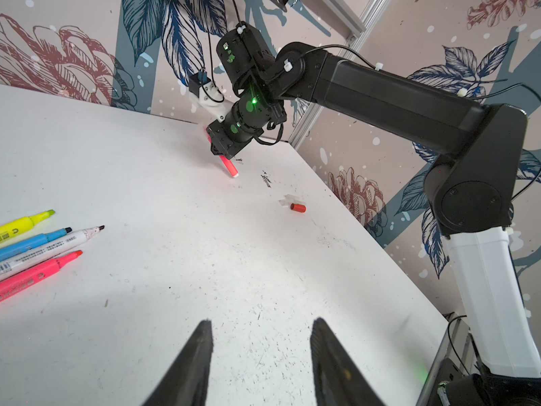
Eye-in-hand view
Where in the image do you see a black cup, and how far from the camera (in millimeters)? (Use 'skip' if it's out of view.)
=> skip
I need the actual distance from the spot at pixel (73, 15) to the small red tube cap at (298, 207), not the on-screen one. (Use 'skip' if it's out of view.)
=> Approximately 574 mm
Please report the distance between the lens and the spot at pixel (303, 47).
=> Approximately 288 mm
